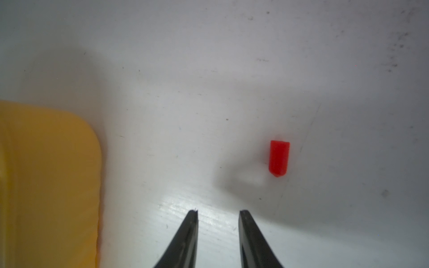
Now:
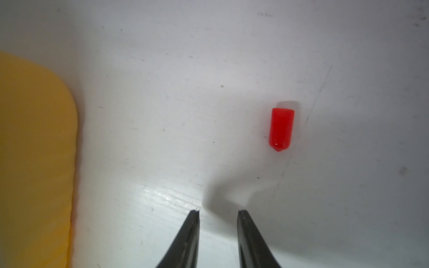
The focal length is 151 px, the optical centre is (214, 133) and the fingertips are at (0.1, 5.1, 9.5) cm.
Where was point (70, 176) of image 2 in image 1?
[97, 206]
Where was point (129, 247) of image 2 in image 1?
[146, 260]
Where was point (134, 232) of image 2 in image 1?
[150, 247]
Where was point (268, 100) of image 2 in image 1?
[267, 132]
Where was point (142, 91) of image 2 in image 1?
[157, 123]
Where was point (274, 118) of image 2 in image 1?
[273, 149]
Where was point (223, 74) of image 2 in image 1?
[228, 109]
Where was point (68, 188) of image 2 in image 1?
[95, 218]
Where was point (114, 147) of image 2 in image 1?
[133, 171]
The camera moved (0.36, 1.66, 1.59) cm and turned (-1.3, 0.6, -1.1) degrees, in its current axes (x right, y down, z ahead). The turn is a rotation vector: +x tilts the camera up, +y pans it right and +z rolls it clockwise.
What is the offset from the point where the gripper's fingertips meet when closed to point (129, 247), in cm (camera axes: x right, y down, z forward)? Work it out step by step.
In image 1: (146, 260)
Lens distortion: small
Corrected for the turn = (146, 260) rotated by (1.3, -0.6, 1.1) degrees = (143, 254)
Parallax in x = 143 - 129 = 14 px
Pixels from centre = 143 - 214 = -71 px
Depth = (focal length · move right - pixels from centre · move ahead) / parallax = (151 · 0.36 - (-71) · 1.59) / 14 = (54.36 - (-112.89)) / 14 = 167.25 / 14 = 11.9 cm
Right of the camera ≈ -6.8 cm
Down from the camera ≈ 8.5 cm
From the fingertips = (right, down, depth) - fingertips = (-6.8, 8.5, 11.9) - (0.1, 5.1, 9.5) = (-6.9, 3.4, 2.4) cm
Between the fingers? no
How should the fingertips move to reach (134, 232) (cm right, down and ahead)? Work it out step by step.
In image 1: (150, 247)
Lens distortion: small
Corrected for the turn = (150, 247) rotated by (1.3, -0.6, 1.1) degrees = (147, 241)
Parallax in x = 147 - 134 = 13 px
Pixels from centre = 147 - 214 = -67 px
Depth = (focal length · move right - pixels from centre · move ahead) / parallax = (151 · 0.36 - (-67) · 1.59) / 13 = (54.36 - (-106.53)) / 13 = 160.89 / 13 = 12.4 cm
Right of the camera ≈ -6.7 cm
Down from the camera ≈ 7.7 cm
From the fingertips = (right, down, depth) - fingertips = (-6.7, 7.7, 12.4) - (0.1, 5.1, 9.5) = (-6.8, 2.6, 2.9) cm
Between the fingers? no
